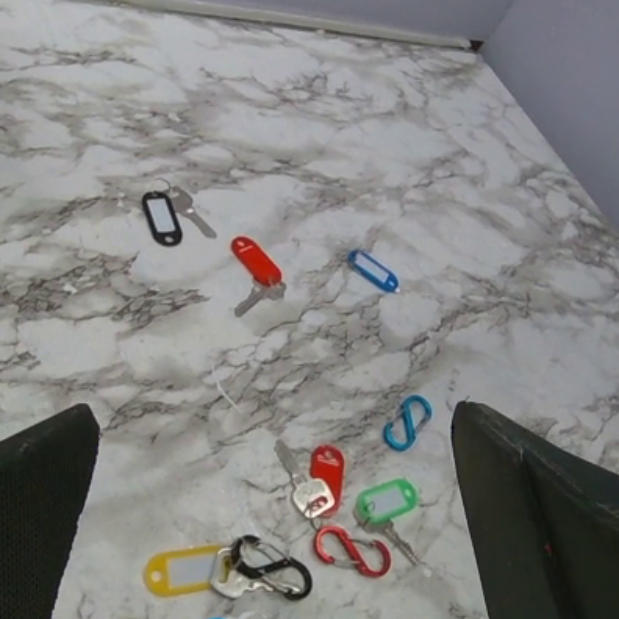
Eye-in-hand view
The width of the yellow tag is 2.2 cm.
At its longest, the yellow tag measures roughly 3.6 cm.
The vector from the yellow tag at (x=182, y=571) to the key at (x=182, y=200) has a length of 27.2 cm.
